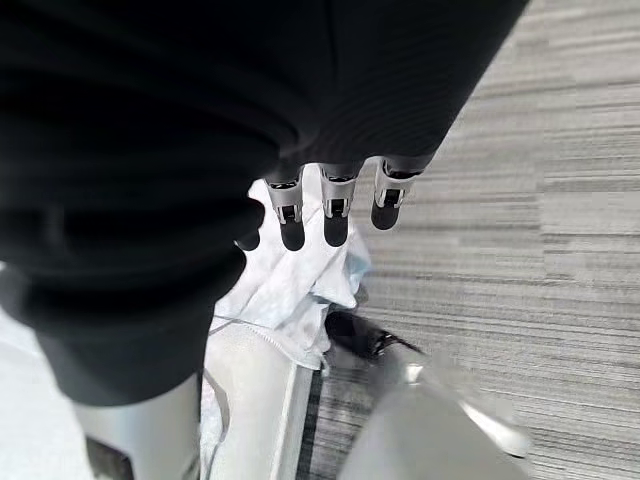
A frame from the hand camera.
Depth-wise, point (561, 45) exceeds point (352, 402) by 11.3 centimetres.
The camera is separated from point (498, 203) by 64.7 centimetres.
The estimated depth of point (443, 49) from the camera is 6.2 centimetres.
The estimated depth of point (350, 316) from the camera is 65.5 centimetres.
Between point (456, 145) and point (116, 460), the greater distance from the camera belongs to point (456, 145).
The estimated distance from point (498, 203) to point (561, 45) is 43.0 centimetres.
